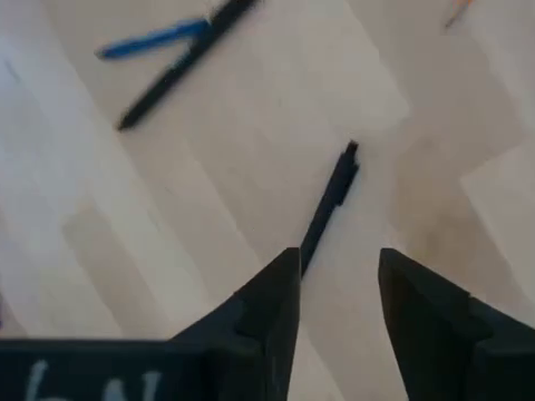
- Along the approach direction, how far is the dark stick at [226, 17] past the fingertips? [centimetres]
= 16.2
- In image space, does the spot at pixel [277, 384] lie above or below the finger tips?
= below
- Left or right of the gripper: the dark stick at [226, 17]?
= left
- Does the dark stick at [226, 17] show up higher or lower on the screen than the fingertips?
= higher
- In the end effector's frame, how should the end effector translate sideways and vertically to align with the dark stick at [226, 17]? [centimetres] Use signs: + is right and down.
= -6.3, -8.4
